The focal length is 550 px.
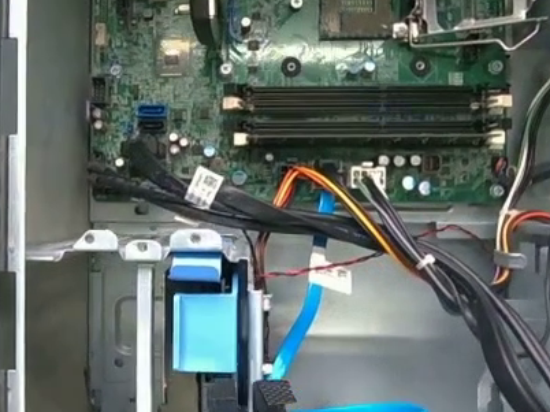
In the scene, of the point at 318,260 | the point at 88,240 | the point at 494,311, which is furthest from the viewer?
the point at 318,260

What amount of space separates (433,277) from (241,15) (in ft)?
0.596

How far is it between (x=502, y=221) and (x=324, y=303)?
4.35 inches

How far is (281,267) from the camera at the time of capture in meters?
0.331

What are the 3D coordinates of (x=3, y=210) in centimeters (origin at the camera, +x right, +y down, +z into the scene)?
(-8.7, 0.1, 16.5)

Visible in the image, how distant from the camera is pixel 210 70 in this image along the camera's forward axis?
0.318 metres

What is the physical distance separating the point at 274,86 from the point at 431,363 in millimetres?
191

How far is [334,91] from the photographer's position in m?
0.315

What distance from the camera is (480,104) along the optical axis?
0.315 metres

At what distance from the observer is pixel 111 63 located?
314 millimetres

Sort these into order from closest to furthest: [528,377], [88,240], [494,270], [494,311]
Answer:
[88,240]
[528,377]
[494,311]
[494,270]

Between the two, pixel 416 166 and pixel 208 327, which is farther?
pixel 416 166

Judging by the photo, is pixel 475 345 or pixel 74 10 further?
pixel 475 345

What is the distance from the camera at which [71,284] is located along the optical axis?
0.961 feet

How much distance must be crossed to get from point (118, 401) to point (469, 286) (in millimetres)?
214

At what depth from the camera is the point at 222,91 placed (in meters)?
0.318

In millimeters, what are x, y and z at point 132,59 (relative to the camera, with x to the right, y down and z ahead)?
(-85, -87, 315)

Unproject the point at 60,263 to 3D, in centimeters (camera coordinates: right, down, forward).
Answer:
(-11.2, 3.0, 27.4)

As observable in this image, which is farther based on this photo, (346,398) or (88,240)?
(346,398)

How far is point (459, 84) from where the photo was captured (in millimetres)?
326

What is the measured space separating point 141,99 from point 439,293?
0.194 m

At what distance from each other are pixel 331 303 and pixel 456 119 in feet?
0.423

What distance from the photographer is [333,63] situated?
323 millimetres
